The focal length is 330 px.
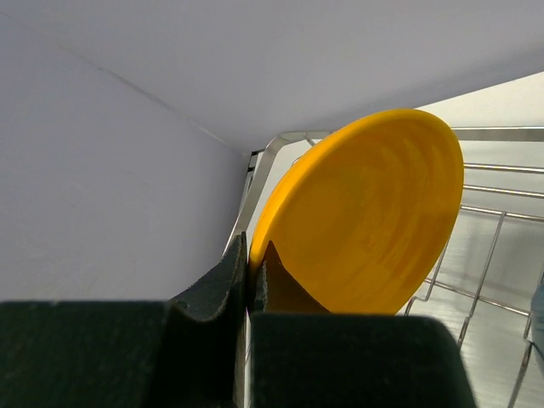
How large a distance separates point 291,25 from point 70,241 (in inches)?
13.41

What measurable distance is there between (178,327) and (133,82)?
1.538 feet

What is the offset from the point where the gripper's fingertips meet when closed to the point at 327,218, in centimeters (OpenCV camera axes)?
(3.5, -1.1, 2.1)

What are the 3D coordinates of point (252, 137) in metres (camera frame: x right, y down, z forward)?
(-0.028, -0.108, 0.521)

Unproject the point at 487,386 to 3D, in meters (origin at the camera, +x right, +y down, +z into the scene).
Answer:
(0.148, 0.123, 0.225)

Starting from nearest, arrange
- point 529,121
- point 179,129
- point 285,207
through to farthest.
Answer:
point 285,207
point 529,121
point 179,129

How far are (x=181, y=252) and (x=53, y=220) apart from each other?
0.547ft

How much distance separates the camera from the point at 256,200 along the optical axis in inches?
12.38

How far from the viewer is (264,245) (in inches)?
4.50

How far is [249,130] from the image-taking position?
50.2cm

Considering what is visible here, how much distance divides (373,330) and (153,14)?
36.6 centimetres

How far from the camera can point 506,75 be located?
11.47 inches

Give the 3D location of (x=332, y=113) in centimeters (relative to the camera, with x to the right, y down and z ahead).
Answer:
(7.7, -11.5, 41.3)

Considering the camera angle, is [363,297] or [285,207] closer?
[285,207]

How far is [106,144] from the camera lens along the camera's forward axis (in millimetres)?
427

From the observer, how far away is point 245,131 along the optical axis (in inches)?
19.99

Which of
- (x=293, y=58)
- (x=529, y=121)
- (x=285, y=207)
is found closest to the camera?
(x=285, y=207)

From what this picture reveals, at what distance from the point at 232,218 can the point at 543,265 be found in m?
0.408

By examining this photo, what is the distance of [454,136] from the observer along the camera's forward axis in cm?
14.6

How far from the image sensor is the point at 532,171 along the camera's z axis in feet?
0.812

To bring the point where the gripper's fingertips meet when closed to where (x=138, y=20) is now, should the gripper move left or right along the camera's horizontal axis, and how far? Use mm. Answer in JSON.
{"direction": "left", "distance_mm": 125}

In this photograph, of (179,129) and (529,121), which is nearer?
(529,121)

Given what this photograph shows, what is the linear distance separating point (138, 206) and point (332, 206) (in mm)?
349

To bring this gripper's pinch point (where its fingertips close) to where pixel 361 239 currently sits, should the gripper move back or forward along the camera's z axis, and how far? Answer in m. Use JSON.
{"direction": "forward", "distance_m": 0.035}

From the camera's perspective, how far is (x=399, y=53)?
11.91 inches

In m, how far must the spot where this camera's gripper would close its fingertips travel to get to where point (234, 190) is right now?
0.413

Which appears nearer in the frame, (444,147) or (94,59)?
(444,147)
